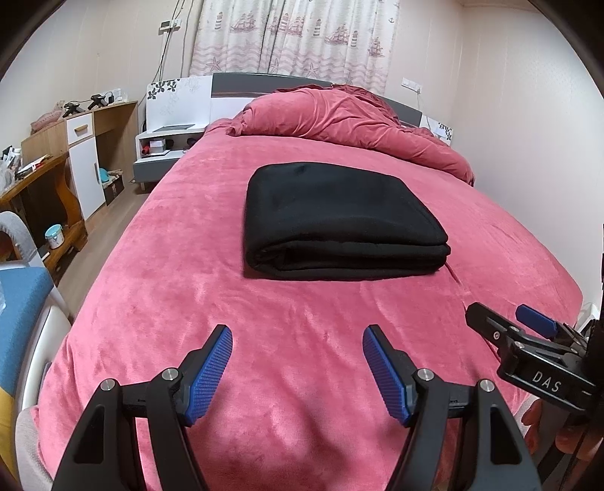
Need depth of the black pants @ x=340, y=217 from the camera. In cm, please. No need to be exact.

~28 cm

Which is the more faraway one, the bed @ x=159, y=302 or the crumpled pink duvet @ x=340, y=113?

The crumpled pink duvet

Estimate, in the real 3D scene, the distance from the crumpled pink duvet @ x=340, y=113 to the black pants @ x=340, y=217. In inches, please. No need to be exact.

~43 in

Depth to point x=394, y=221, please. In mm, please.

~300 mm

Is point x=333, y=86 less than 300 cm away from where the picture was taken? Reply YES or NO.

YES

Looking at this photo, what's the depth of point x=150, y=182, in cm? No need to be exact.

~149 cm

